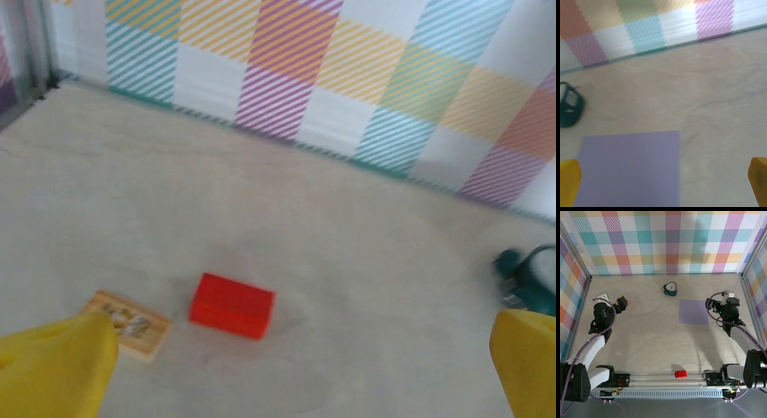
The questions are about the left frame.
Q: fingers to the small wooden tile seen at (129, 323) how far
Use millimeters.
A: 221
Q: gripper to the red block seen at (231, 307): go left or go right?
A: left
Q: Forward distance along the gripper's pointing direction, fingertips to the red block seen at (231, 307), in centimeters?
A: 14.9
